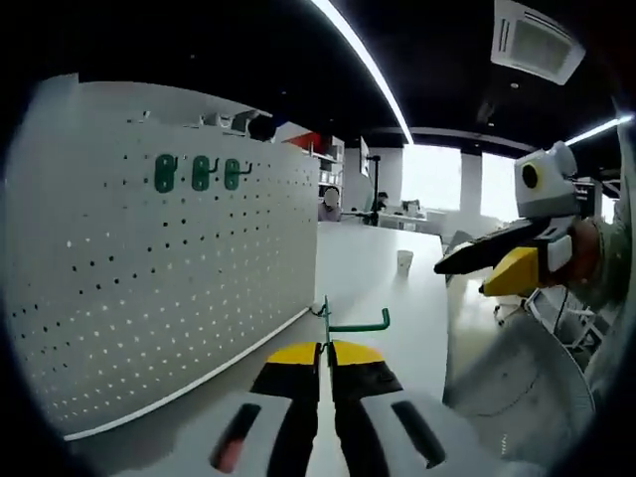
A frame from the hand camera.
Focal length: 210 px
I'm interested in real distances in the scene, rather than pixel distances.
For the log: distance between the spot at pixel [223, 175] and the spot at pixel [387, 348]?
Answer: about 16.7in
Which is closest to the camera between the spot at pixel [195, 310] and the spot at pixel [336, 239]?
Answer: the spot at pixel [195, 310]
I want to know how far the spot at pixel [268, 337] is from the camera.
Answer: about 15.5in
Between the spot at pixel [387, 348] and the spot at pixel [451, 254], what's closest to the camera?
Answer: the spot at pixel [451, 254]
How far off is the spot at pixel [380, 203] from whoever took this picture?
Answer: about 182.7in
Depth estimate for the spot at pixel [223, 175], please.
Answer: about 10.0in
